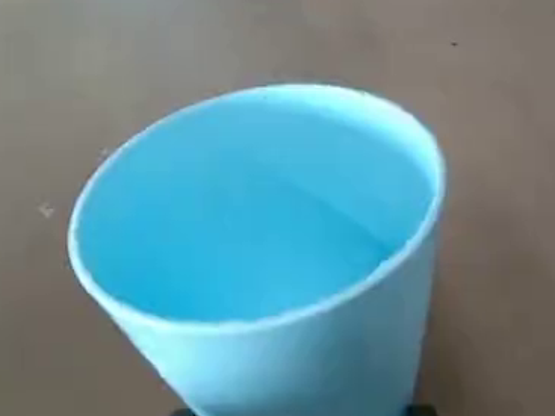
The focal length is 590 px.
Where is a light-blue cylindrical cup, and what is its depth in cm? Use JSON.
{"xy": [254, 236], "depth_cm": 15.0}
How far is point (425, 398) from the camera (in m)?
0.170
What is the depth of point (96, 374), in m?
0.195
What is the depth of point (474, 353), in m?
0.178
